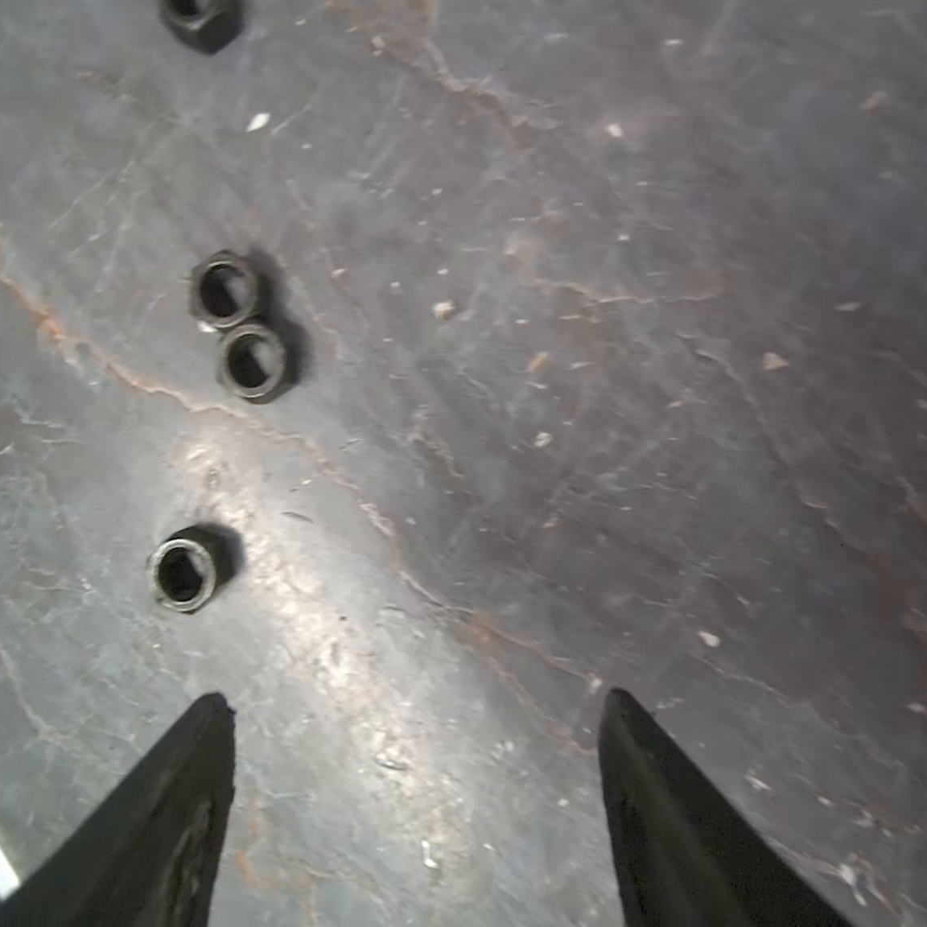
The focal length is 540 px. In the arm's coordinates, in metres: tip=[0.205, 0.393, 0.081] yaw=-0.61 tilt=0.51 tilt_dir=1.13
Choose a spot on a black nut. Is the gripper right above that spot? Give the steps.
Black nut: pixel (199, 6)
Spot straight below the gripper: (430, 609)
Error right in the image: about -0.071 m
Error up in the image: about 0.175 m
Image right, in the arm's axes = (cos(yaw), sin(yaw)) = (cos(-0.61), sin(-0.61)) = (0.820, -0.573)
Image up, in the arm's axes = (-sin(yaw), cos(yaw)) = (0.573, 0.820)
Move = error right * image right + error up * image up = -0.071 * (0.820, -0.573) + 0.175 * (0.573, 0.820) = (0.042, 0.184) m
New position = tip + move = (0.205, 0.393) + (0.042, 0.184) = (0.247, 0.577) m
Length of the move = sqrt(0.042^2 + 0.184^2) = 0.189 m
Lined up (within 0.02 m)? 0.189 >= 0.02, so no
